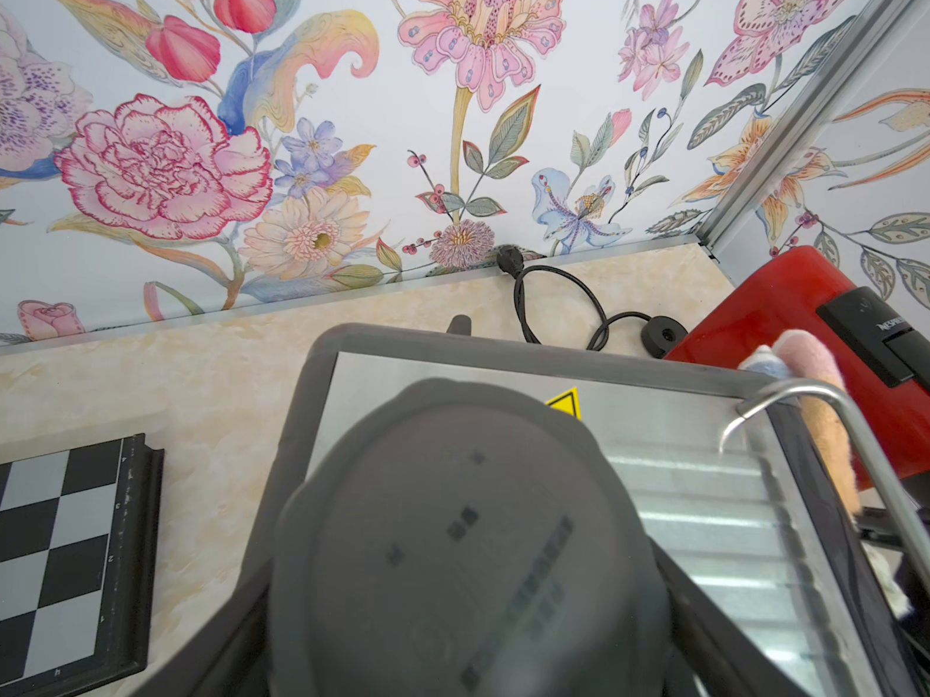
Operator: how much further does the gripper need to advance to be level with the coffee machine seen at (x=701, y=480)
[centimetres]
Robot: About 3.7 cm.
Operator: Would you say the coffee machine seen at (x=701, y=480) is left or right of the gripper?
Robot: Right.
